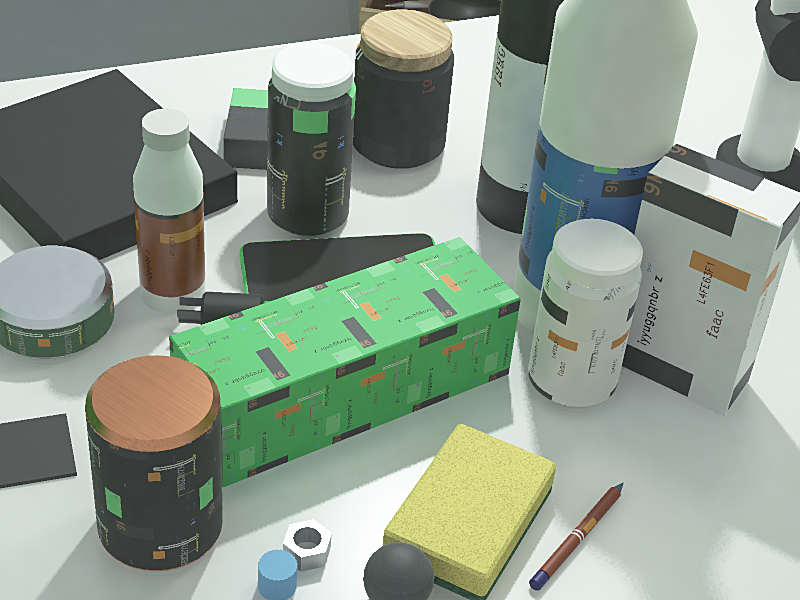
* **Euclidean distance the spot at pixel (130, 59) to the jar at (585, 312) (meters):** 2.016
* **farther of the cap at (277, 575) and the spot at pixel (130, 59):** spot at pixel (130, 59)
* **the pen at (575, 538) depth estimate (meters):** 0.896
* **the jar at (585, 312) observed depth (meters):** 0.930
* **the nut at (312, 536) camera range (meters):** 0.886
* **real distance the cap at (277, 575) to the pen at (575, 538) (meters):** 0.183
* **Euclidean the spot at pixel (574, 137)–the nut at (312, 536) (meters):** 0.295
